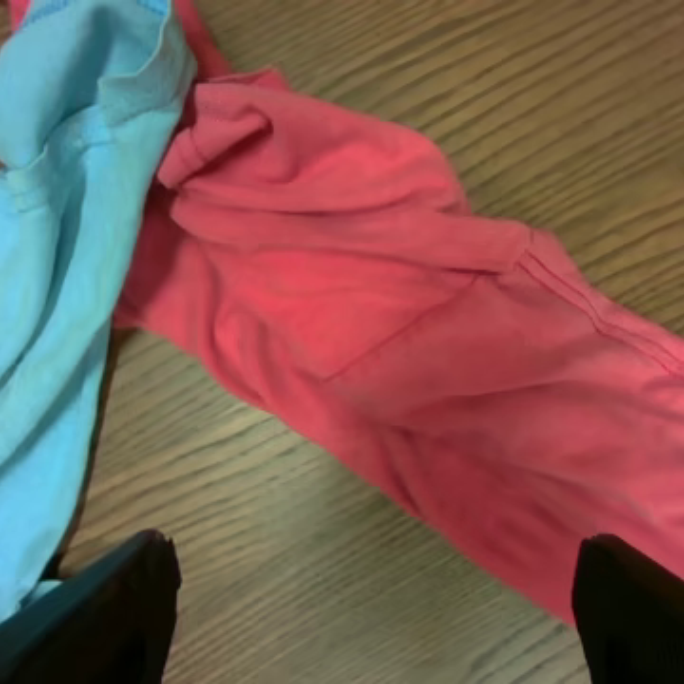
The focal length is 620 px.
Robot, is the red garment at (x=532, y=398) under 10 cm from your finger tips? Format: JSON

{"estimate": false}

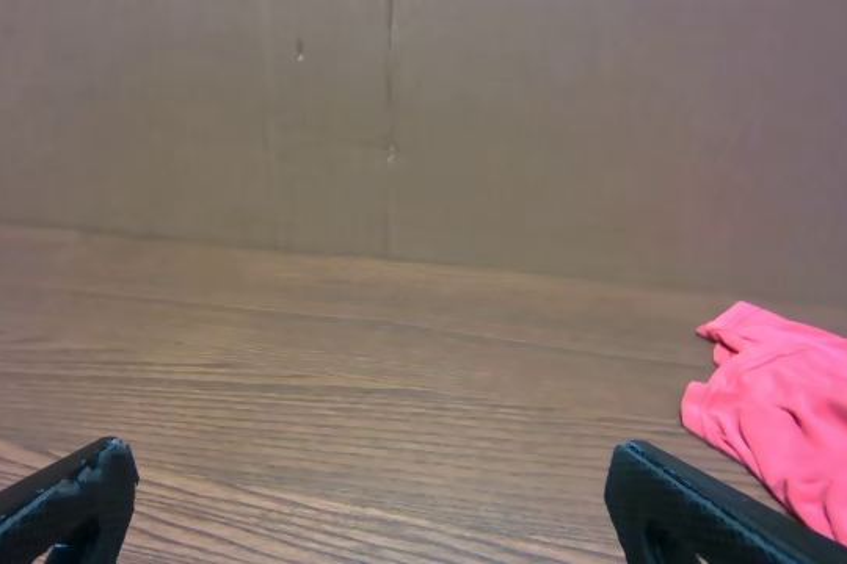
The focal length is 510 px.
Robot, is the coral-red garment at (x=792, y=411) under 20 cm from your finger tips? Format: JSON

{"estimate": false}

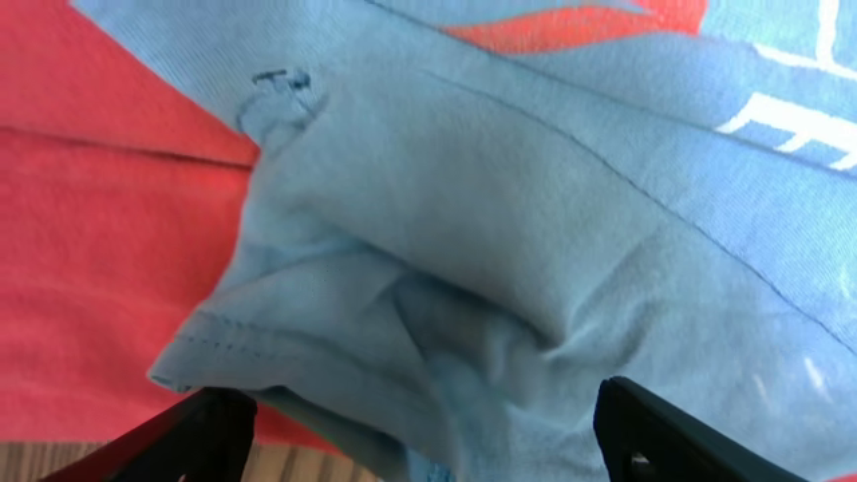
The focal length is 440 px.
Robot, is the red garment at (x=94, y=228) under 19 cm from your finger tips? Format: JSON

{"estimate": true}

